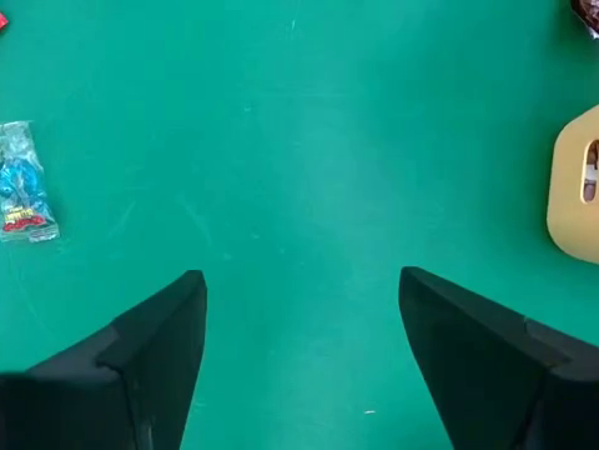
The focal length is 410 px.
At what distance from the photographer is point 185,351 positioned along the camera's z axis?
0.083 metres

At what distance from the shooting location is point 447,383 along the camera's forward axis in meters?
0.087

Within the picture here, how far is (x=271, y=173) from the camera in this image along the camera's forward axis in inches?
9.84

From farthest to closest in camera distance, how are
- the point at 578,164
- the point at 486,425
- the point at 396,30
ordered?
the point at 396,30
the point at 578,164
the point at 486,425

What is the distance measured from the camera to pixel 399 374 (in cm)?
25.2

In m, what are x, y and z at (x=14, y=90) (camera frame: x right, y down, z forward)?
(-0.178, -0.084, 0.236)

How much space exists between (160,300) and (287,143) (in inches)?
7.24

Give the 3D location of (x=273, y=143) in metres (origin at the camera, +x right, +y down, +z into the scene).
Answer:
(-0.016, -0.051, 0.251)

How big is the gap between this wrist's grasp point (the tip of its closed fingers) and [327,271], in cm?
14.2

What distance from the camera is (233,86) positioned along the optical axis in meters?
0.250

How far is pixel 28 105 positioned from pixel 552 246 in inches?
13.30

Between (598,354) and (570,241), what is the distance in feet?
0.671

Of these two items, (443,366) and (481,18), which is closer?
(443,366)

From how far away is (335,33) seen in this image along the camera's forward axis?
10.15 inches

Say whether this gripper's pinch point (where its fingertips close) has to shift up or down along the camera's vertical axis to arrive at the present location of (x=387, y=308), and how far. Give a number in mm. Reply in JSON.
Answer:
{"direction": "down", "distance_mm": 32}

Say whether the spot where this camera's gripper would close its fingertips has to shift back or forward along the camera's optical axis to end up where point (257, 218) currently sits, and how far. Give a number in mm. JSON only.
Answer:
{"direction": "forward", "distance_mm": 138}

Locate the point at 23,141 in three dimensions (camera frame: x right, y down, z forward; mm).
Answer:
(-170, -51, 234)

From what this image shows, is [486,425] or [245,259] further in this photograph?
[245,259]

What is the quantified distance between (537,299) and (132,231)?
252 millimetres

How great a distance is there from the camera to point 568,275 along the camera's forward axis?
26.5 cm

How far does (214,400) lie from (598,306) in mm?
243

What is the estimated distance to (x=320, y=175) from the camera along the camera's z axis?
253 millimetres

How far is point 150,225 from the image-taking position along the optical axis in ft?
0.792

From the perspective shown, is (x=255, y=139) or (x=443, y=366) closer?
(x=443, y=366)

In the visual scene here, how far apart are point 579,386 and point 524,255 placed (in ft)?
0.754

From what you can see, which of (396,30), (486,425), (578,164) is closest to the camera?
(486,425)

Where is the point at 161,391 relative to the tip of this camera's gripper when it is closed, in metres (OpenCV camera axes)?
(-0.025, 0.011, -0.040)
